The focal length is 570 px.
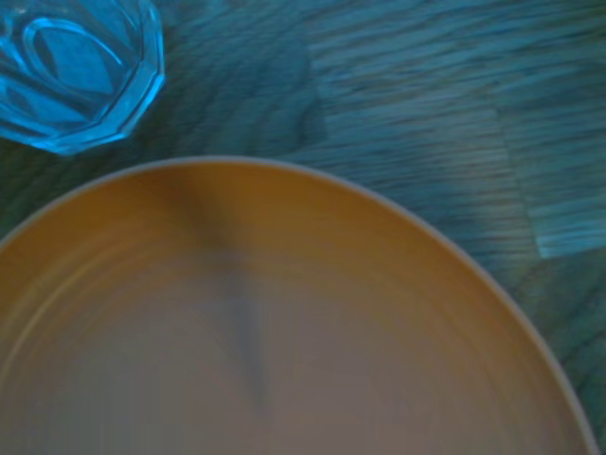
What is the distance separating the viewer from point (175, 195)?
0.566 feet

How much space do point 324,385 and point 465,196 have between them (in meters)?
0.07

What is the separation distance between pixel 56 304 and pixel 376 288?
102 mm

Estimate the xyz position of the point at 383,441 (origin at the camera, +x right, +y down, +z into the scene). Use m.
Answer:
(0.021, 0.060, 0.163)

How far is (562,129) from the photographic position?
162 millimetres

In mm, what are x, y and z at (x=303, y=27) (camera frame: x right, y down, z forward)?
(-2, -65, 182)

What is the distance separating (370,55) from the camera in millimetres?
176

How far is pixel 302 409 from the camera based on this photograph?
0.17 metres

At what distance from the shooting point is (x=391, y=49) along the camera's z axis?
0.574ft

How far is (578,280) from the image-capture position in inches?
6.16

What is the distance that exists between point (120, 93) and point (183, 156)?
2.7 cm

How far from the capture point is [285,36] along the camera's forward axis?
0.602 feet

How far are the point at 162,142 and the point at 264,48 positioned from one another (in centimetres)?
4.5

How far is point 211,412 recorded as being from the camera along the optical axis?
0.576 feet

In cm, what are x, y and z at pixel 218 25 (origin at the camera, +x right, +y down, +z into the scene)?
(-3.1, -6.8, 19.0)

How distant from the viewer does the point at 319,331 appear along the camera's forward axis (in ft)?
0.56

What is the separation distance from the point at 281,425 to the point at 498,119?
110 mm

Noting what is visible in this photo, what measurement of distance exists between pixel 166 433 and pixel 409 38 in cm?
14.3
